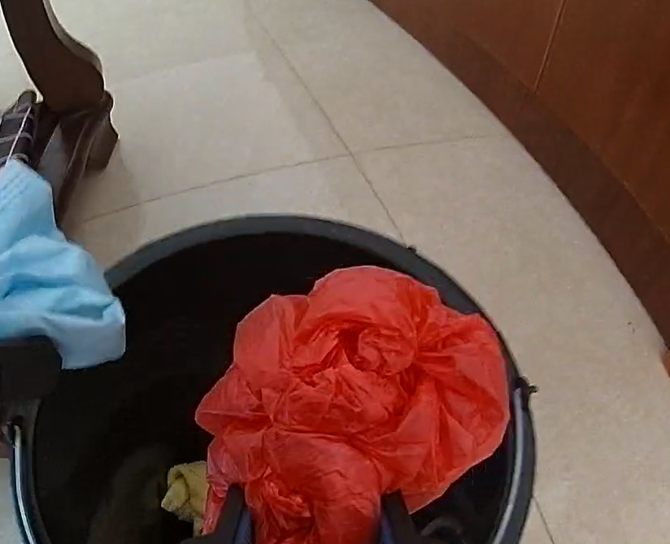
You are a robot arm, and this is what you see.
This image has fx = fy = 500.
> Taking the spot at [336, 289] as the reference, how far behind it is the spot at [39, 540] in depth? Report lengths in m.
0.041
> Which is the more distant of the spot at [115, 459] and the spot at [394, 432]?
spot at [115, 459]
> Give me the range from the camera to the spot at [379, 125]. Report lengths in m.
0.756
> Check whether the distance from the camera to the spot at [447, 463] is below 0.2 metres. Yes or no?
yes
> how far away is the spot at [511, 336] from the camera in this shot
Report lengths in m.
0.527
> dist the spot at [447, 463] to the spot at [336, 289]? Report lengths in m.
0.049
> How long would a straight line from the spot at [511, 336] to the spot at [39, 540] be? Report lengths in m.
0.489
